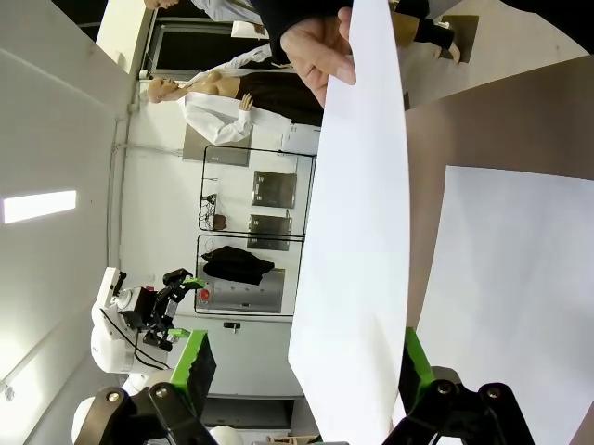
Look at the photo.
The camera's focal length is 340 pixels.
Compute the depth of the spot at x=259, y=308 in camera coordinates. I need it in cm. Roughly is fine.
456 cm
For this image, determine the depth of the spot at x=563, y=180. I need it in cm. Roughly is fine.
17 cm
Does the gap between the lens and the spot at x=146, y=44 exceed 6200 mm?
No
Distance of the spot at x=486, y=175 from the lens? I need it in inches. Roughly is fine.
10 in
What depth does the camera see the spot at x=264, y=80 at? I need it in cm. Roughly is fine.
189 cm
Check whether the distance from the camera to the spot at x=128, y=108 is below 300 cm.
No
